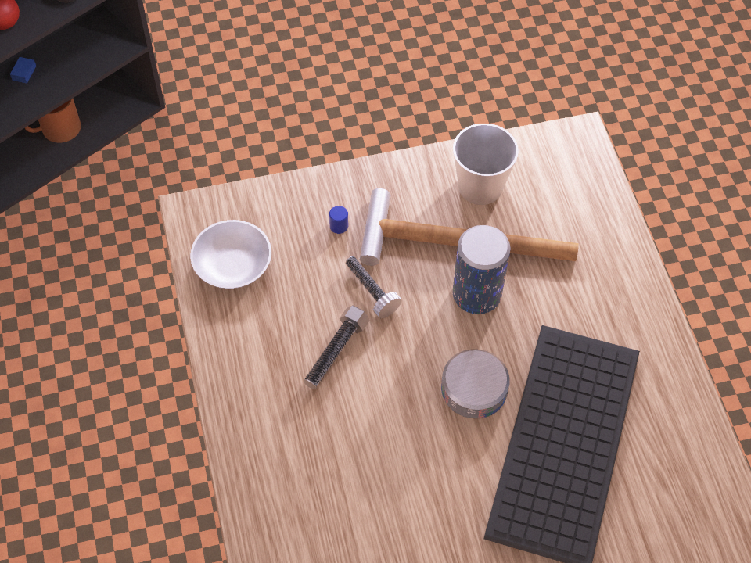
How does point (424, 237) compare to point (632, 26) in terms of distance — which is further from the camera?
point (632, 26)

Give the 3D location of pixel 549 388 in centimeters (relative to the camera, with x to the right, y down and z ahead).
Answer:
(22.0, 13.5, 159.6)

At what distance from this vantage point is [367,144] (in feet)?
9.67

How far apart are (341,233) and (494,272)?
0.26 metres

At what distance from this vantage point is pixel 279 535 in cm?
151.2

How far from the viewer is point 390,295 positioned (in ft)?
5.39

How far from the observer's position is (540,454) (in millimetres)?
1549

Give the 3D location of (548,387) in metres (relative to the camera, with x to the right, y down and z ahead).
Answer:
(0.219, 0.134, 1.597)

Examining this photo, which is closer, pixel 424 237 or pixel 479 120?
pixel 424 237

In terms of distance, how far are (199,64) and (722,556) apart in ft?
6.48

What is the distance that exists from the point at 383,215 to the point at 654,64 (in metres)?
1.58

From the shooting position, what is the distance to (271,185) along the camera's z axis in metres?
1.77

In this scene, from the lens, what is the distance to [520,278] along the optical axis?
5.573 ft

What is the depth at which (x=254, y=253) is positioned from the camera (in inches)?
67.29

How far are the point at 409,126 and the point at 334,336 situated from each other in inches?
55.98

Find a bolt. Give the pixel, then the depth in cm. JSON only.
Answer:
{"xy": [349, 326], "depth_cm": 163.2}

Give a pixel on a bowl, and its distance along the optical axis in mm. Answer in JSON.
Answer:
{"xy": [231, 254], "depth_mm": 1710}

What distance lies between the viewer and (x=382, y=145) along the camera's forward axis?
2.95 meters

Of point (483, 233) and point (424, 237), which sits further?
point (424, 237)
